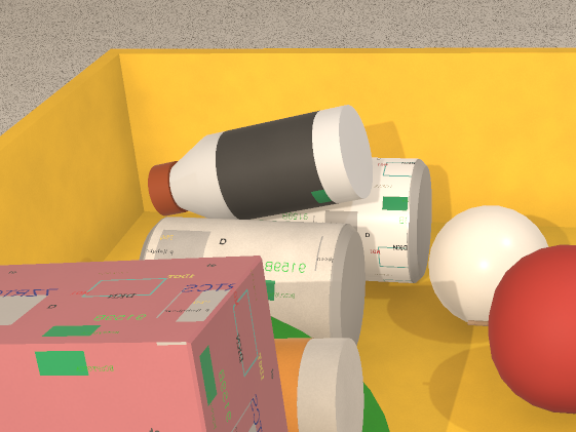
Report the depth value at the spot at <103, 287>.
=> Approximately 29.4 cm.
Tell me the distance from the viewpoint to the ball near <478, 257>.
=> Approximately 55.7 cm.
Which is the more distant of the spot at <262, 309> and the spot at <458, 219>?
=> The spot at <458, 219>.
